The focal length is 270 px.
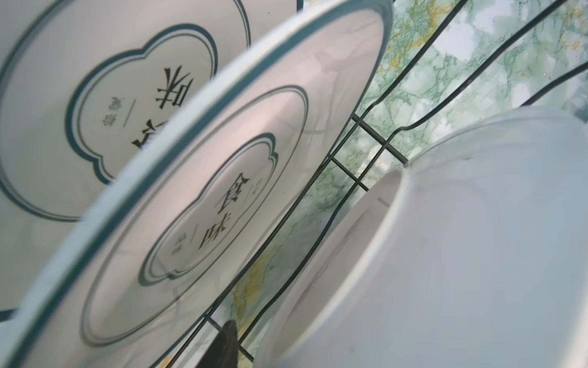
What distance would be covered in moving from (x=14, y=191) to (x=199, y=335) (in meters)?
0.150

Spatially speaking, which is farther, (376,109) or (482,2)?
(482,2)

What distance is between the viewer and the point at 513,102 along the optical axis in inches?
9.98

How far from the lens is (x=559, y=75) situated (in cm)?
26.5

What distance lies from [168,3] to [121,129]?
4.4 cm

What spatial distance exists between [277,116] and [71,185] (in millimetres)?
78

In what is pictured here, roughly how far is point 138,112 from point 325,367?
100 millimetres

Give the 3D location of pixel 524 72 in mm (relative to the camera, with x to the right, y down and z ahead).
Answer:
(225, -102, 261)

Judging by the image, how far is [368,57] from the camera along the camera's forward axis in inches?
3.95

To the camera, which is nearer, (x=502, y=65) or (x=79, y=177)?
(x=79, y=177)

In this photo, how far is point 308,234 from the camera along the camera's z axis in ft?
0.693

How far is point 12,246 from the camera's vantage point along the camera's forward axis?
0.088 metres

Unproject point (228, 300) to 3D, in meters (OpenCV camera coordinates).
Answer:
(-0.047, 0.079, 0.197)

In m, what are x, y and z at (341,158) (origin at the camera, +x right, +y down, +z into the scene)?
(0.041, -0.020, 0.225)

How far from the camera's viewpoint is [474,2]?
0.882 feet

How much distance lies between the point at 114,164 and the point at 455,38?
0.301 metres

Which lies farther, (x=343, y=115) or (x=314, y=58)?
(x=343, y=115)

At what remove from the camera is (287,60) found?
61 millimetres

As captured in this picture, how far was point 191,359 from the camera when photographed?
7.5 centimetres

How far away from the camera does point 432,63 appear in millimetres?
251

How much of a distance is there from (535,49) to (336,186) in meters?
0.247

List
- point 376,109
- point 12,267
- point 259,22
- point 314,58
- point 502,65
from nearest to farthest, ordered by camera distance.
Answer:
point 314,58, point 12,267, point 259,22, point 376,109, point 502,65

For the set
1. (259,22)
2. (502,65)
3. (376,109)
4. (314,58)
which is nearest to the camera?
(314,58)
